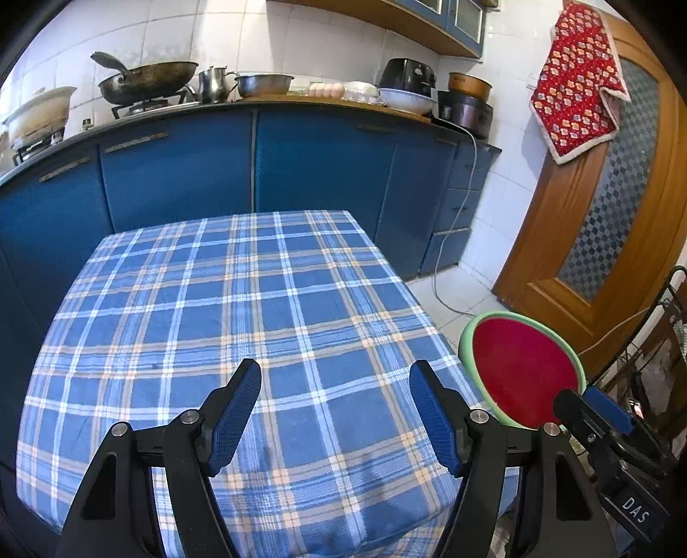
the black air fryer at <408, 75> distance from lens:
31.4 in.
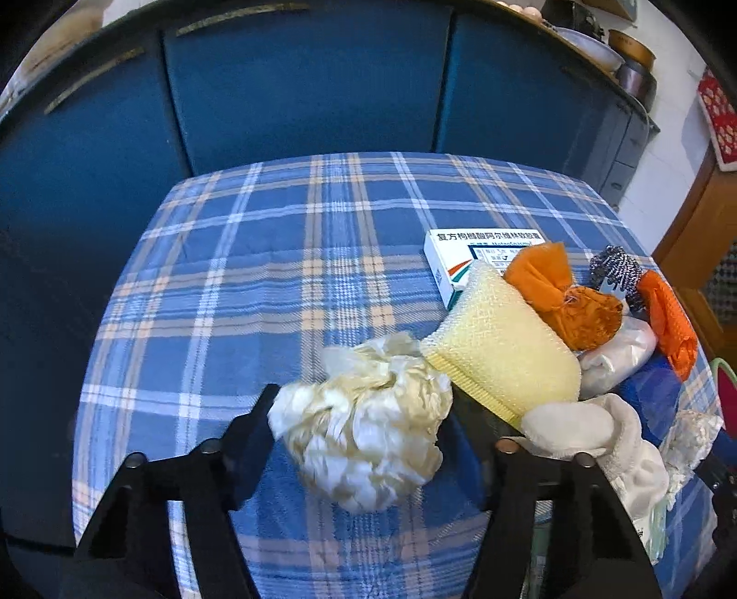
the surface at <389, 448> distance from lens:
3.1 in.
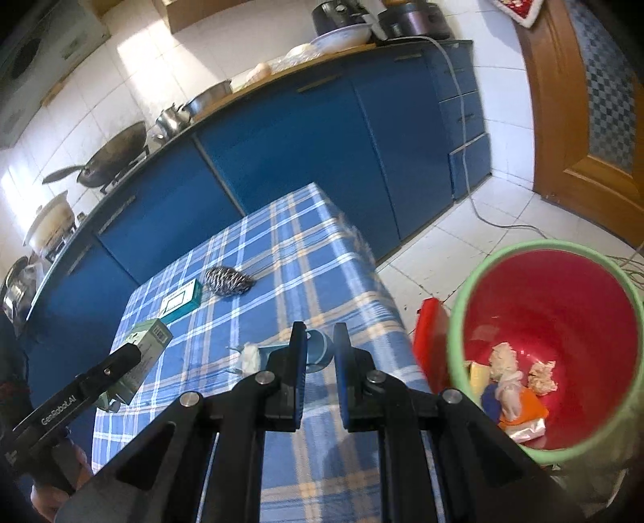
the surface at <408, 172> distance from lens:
33.3 in.
